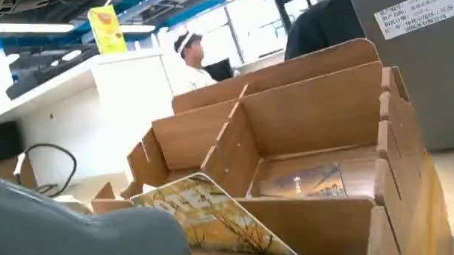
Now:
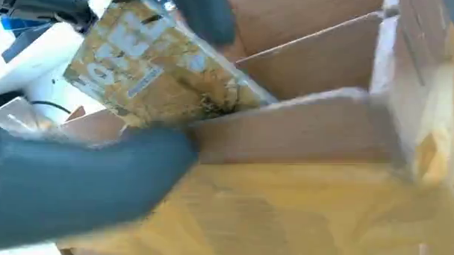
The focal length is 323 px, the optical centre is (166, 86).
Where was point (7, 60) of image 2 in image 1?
[12, 97]
